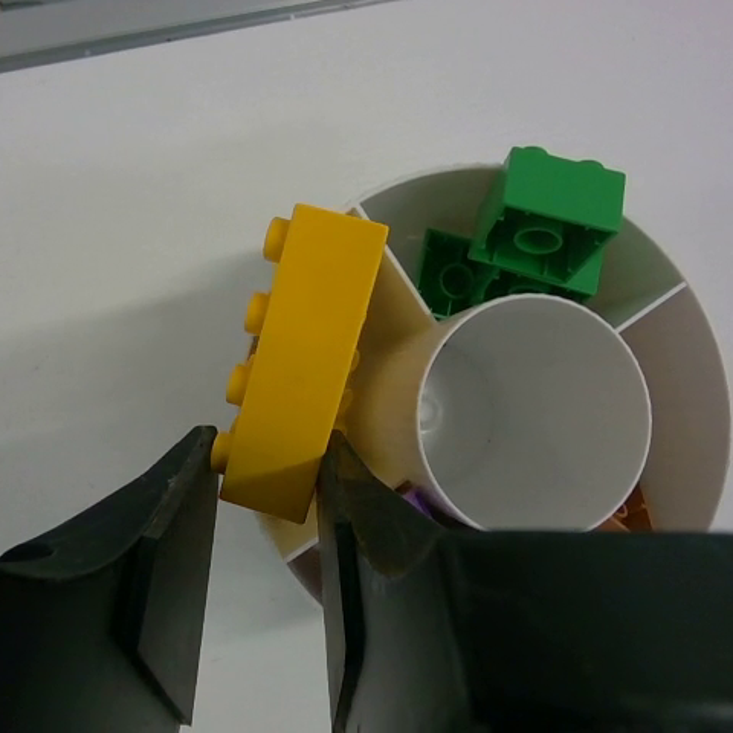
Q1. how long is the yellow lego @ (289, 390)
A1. 63 millimetres

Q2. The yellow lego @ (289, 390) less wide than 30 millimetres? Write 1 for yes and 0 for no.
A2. 1

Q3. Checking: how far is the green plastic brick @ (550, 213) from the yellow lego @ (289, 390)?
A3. 87 millimetres

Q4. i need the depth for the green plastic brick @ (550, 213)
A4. 153 millimetres

